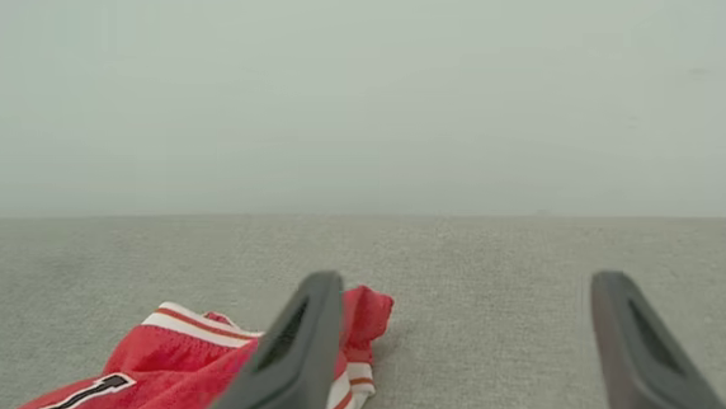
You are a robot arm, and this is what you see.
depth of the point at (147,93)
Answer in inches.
28.7

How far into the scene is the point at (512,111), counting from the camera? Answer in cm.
63.4

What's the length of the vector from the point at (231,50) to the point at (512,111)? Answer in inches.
11.7

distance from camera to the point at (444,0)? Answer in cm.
60.3

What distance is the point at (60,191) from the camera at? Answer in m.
0.827

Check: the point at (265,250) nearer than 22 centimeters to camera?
no

